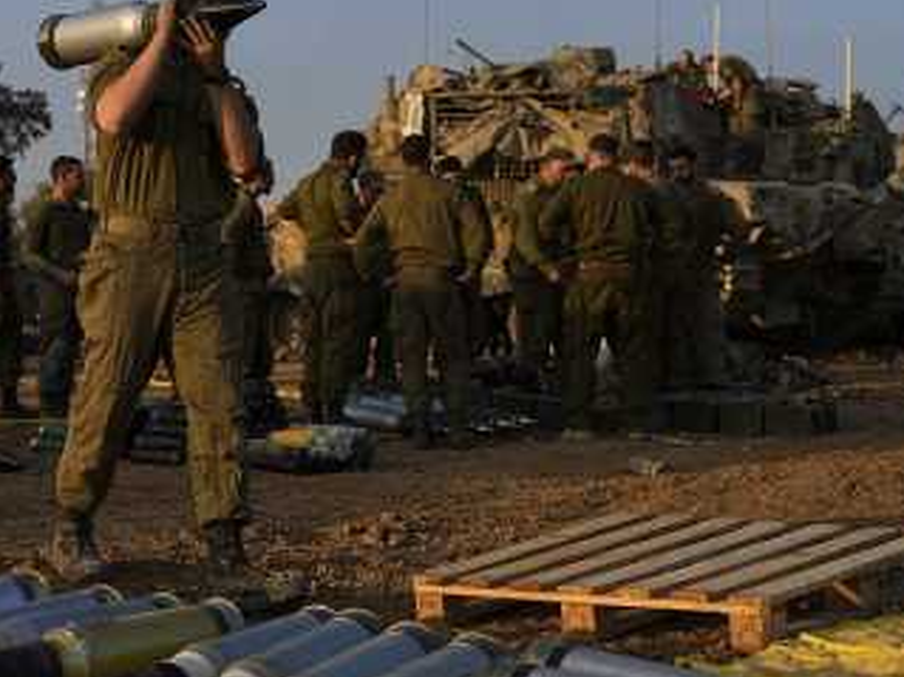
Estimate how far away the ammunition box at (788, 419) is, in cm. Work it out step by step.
Endpoints: (764, 422), (816, 422)
Real span ≈ 34.2 cm
Span in pixels = 816 - 764 = 52 px
Focal length ≈ 1920 px
Distance = focal length × real span / span in pixels = 1920 × 34.2 / 52 = 1262.8 cm
